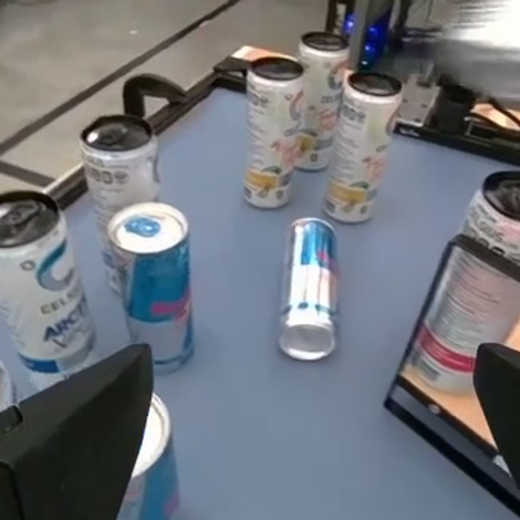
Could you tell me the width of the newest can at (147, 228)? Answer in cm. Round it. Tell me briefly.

Around 5 cm, I'd say.

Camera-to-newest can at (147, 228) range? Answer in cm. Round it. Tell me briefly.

It's about 33 cm away.

